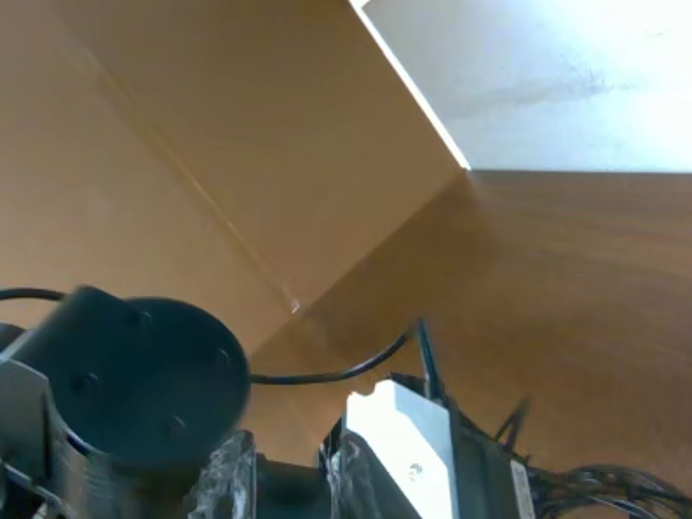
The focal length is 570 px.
Weighing point x=122, y=330 against point x=25, y=20 for camera distance, the nearer is point x=122, y=330.
Out of point x=260, y=446 and point x=239, y=316, the one further from the camera is point x=239, y=316.
The scene depth at point x=142, y=192 is 90.0 cm.
Relative to the camera, point x=243, y=80 sits at a depth of 93.4 cm.
The distance between the lens and point x=154, y=262 is 92.5 cm.
